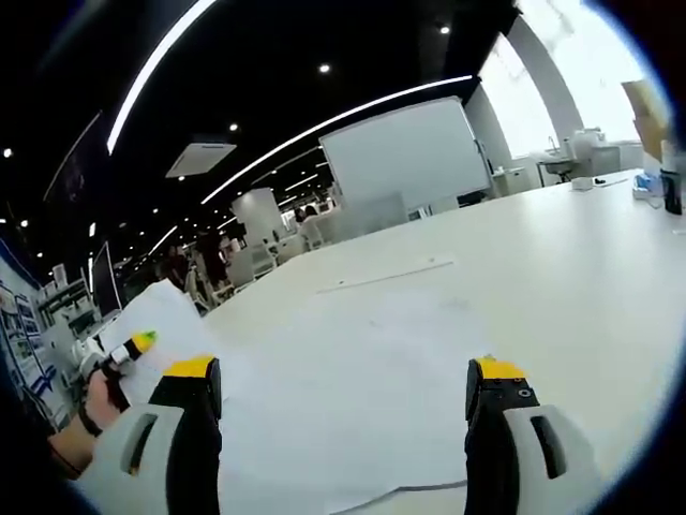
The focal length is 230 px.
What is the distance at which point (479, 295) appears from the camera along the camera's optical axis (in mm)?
254

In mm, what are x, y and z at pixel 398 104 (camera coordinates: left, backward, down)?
(-1199, -3976, -3405)

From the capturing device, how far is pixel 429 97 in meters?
3.771

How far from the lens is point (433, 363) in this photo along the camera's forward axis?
0.183 metres

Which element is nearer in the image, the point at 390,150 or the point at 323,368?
the point at 323,368

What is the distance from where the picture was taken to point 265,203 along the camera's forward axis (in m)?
4.934

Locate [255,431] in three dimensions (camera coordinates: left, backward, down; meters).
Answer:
(0.084, -0.156, 0.164)

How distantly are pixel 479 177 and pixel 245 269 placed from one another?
231.6cm

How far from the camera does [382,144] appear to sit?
1179mm

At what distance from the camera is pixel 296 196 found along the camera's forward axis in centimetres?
505.6

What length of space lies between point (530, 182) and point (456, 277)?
10.582 ft

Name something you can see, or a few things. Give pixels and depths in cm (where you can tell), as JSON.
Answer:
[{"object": "loose printing papers", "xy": [354, 376], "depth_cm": 20.7}, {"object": "white table", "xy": [557, 268]}, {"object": "large white board", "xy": [404, 153], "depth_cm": 117.3}]

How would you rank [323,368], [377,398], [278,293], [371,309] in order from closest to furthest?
[377,398]
[323,368]
[371,309]
[278,293]

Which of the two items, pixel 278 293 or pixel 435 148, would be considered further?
pixel 435 148

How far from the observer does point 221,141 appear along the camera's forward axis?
2.730m

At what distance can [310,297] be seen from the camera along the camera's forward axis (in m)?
0.494

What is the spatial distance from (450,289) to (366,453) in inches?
9.88

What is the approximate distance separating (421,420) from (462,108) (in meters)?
1.536
